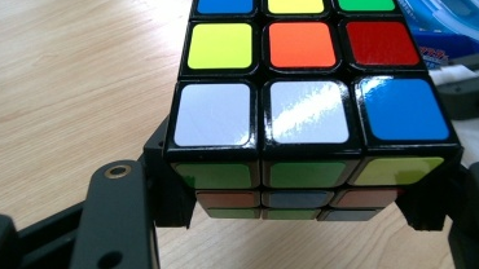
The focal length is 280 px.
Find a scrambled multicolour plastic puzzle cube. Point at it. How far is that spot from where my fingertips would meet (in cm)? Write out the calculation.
Where the fingertips would meet: pixel (283, 118), depth ~ 11.2 cm
Scrambled multicolour plastic puzzle cube: pixel (310, 128), depth ~ 6.2 cm
Forward = object depth - fingertip depth = 6.2 - 11.2 = -5.0 cm
Right of the fingertips ~ 0.2 cm
Down from the fingertips ~ 0.1 cm
Distance = sqrt(forward**2 + right**2 + down**2) = sqrt((-5.0)**2 + 0.2**2 + 0.1**2) = 5.0 cm
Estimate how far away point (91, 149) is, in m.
0.19
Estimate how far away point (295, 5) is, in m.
0.08
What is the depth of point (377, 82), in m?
0.07
